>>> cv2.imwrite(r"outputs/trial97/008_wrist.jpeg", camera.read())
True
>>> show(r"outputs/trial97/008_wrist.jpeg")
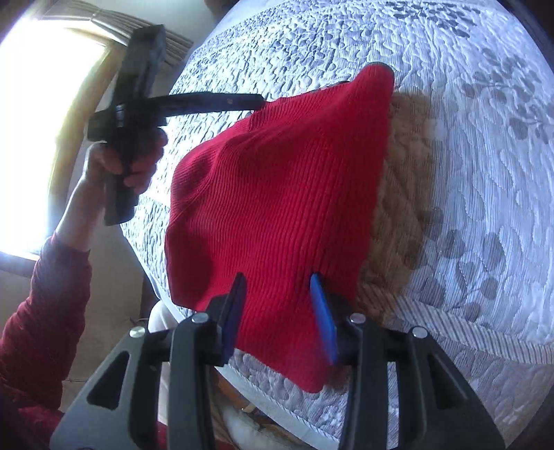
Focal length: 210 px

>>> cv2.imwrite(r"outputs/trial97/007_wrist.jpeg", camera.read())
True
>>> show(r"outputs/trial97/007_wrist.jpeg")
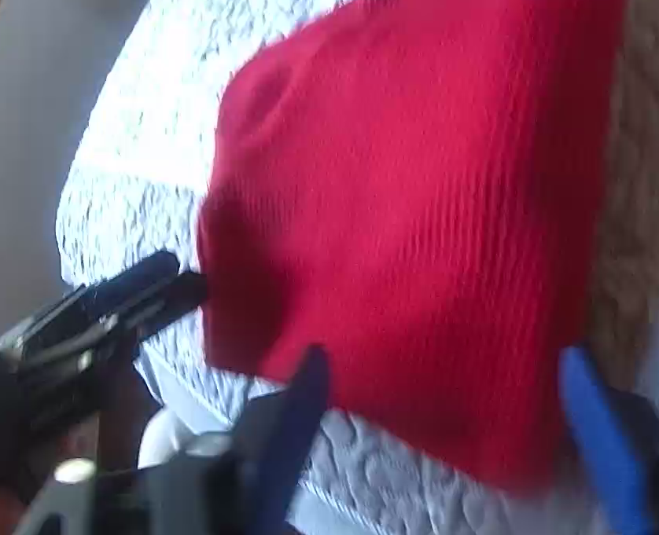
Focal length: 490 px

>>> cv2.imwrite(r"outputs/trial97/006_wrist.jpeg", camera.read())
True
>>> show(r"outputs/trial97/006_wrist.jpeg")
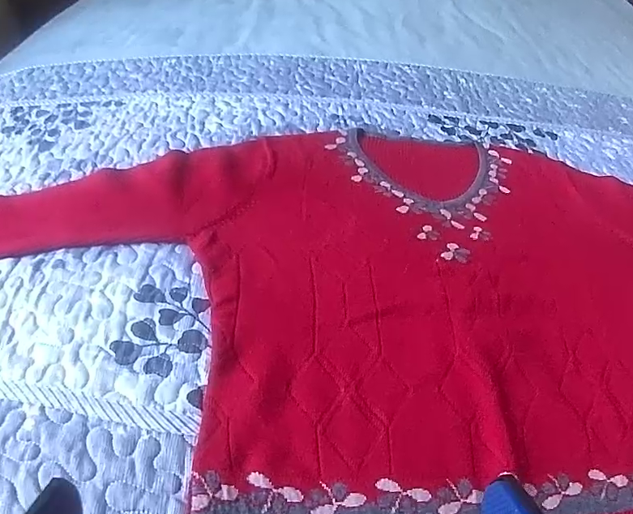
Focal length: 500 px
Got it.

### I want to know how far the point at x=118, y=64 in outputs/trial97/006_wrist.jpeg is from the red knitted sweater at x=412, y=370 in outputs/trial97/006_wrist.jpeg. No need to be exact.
about 28 inches

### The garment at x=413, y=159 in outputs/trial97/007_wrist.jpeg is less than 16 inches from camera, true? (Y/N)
Y

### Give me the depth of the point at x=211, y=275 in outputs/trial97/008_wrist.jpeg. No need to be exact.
about 9 inches

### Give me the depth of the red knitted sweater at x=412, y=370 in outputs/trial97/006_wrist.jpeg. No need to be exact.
about 13 inches

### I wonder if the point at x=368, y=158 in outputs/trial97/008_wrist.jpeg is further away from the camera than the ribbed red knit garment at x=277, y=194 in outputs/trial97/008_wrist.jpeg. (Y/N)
N

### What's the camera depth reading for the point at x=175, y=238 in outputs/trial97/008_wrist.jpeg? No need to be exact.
about 9 inches

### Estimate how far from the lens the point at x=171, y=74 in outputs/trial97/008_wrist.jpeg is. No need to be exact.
about 36 inches

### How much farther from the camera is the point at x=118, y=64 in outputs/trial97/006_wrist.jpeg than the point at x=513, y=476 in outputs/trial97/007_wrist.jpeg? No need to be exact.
23 inches

